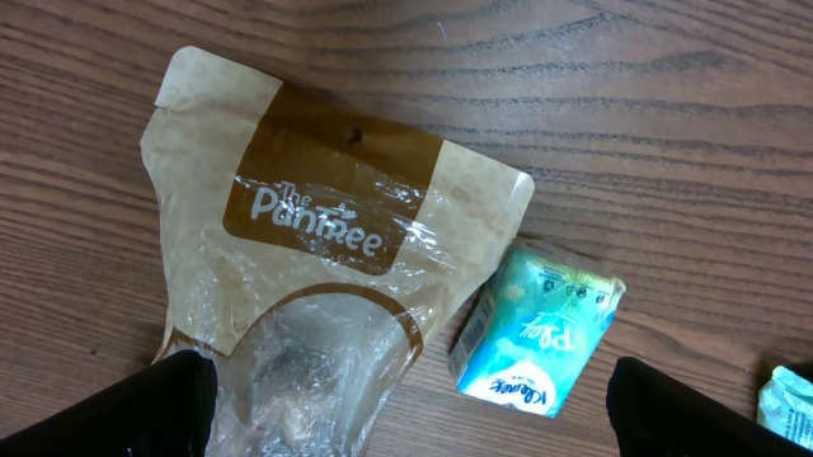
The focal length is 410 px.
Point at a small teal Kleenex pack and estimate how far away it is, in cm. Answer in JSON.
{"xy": [551, 293], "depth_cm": 17.1}
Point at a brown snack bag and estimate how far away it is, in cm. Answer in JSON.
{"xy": [339, 217], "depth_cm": 16.6}
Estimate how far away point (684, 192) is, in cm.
18.5
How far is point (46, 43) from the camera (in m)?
0.166
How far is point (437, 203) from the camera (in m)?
0.167
